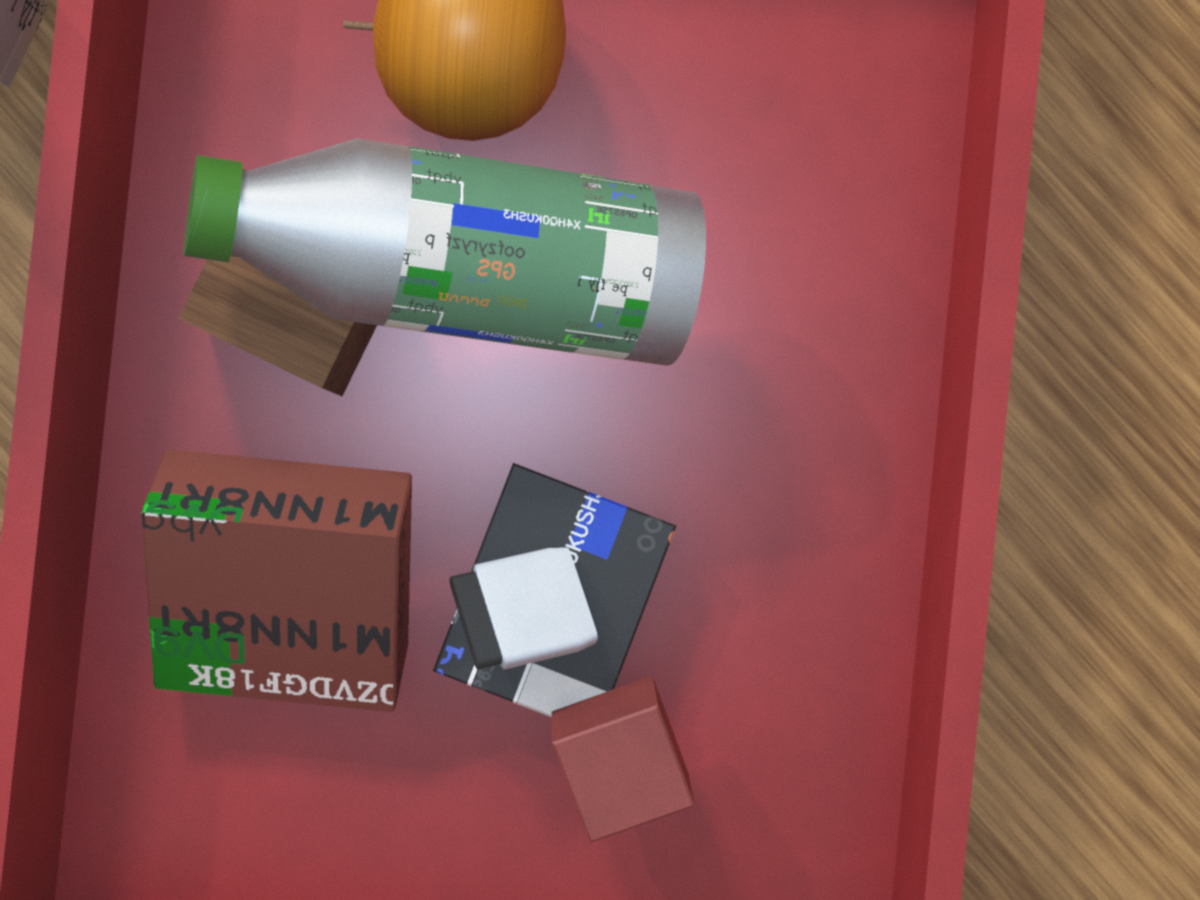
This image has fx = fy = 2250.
sensor-to-plug at (523, 609) distance (inches)	27.8
the spot at (833, 475) depth value (inches)	29.7
3D distance between the bottle at (463, 246) and the box at (278, 579) (inches)	4.8
depth of the block at (621, 759) (inches)	27.1
measured depth of the box at (278, 579) (inches)	27.4
front-most of the spot at (632, 499), the bottle at (463, 246)	bottle at (463, 246)
Euclidean the plug at (523, 609)–the spot at (12, 479) (inches)	6.3
